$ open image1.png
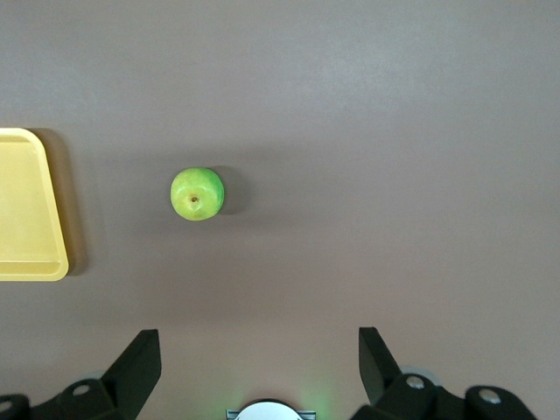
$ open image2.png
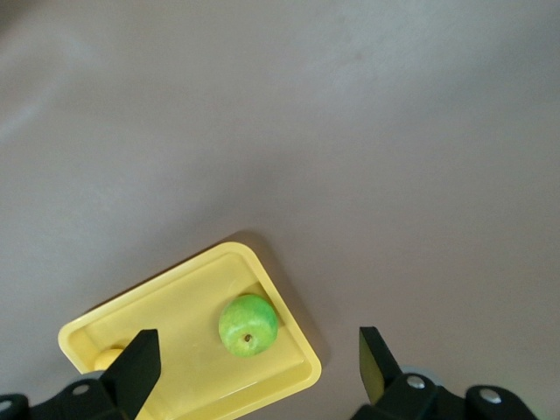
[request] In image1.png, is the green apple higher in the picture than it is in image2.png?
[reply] yes
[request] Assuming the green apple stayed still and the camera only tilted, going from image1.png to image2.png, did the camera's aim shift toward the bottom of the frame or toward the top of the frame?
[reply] toward the top of the frame
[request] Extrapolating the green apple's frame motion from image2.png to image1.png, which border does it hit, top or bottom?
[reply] top
